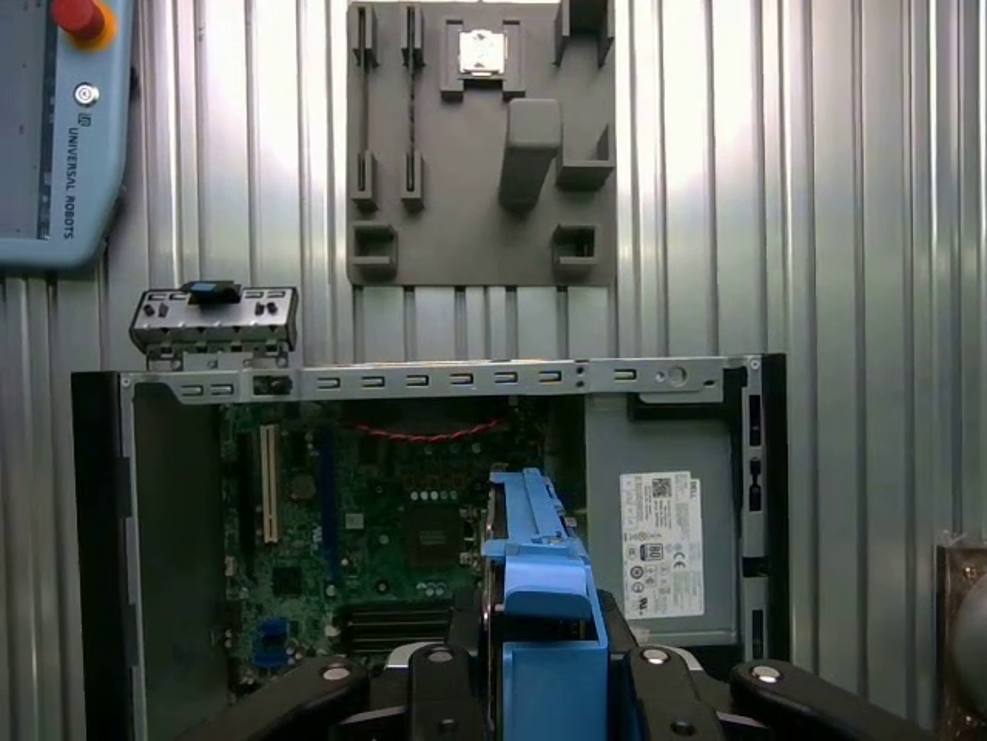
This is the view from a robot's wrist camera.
Can you see whether the grey box located at (663, 525) or the grey fixture tray located at (477, 139) is farther from the camera? Answer in a sentence.
Of the grey box located at (663, 525) and the grey fixture tray located at (477, 139), the one with the larger depth is the grey fixture tray.
how wide would u say the small chip located at (483, 50) is
Answer in a sentence.
The small chip located at (483, 50) measures 1.3 inches across.
Could you estimate how far the disk located at (540, 618) is from the camera? Answer in a sentence.
The disk located at (540, 618) appears at a camera distance of 4.9 inches.
Quick one: depth of the small metal bracket located at (215, 321)? Answer in a sentence.
The distance between the lens and the small metal bracket located at (215, 321) is 13.3 inches.
